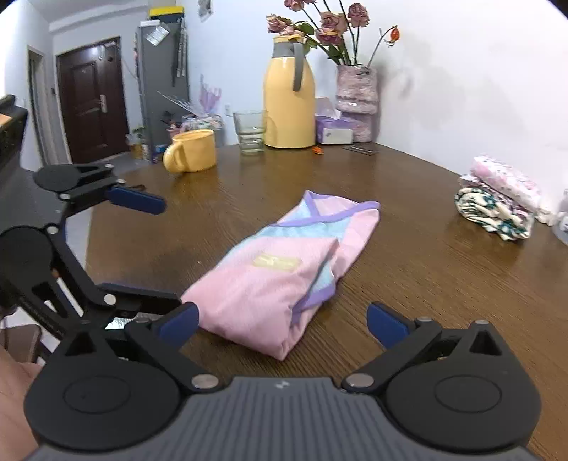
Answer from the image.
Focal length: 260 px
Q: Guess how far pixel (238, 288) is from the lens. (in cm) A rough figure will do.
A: About 21 cm.
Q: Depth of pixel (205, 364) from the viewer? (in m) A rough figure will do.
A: Its depth is about 0.18 m.
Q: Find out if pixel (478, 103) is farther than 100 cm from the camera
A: No.
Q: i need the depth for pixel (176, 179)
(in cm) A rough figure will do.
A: Maybe 51 cm.
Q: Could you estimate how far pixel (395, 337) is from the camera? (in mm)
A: 105 mm or so.
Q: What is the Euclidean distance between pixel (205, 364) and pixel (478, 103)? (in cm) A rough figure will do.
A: That's roughly 74 cm.
